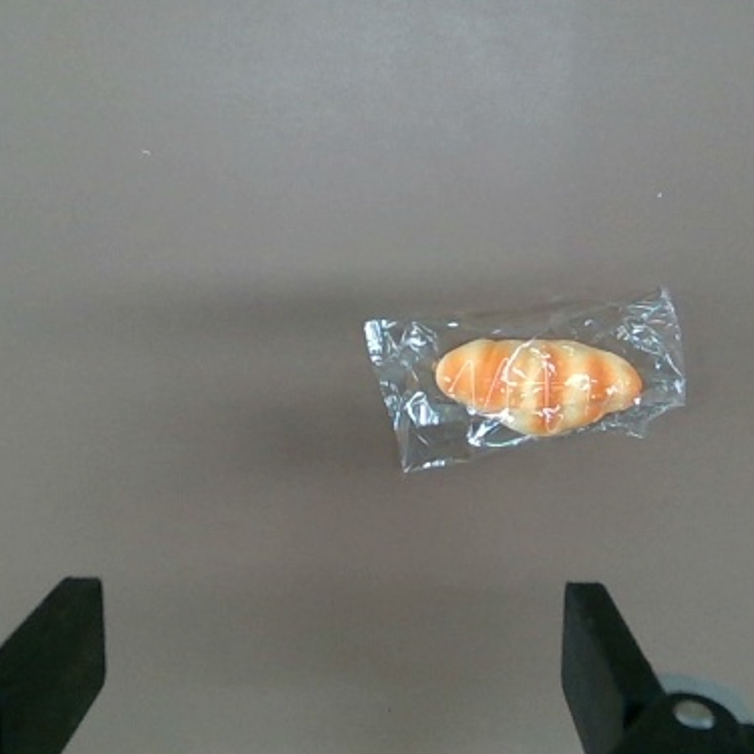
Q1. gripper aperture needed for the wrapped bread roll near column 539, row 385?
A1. 6.3 cm.

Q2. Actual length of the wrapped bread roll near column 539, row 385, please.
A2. 13.1 cm.

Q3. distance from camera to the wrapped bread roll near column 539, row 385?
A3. 49.3 cm.

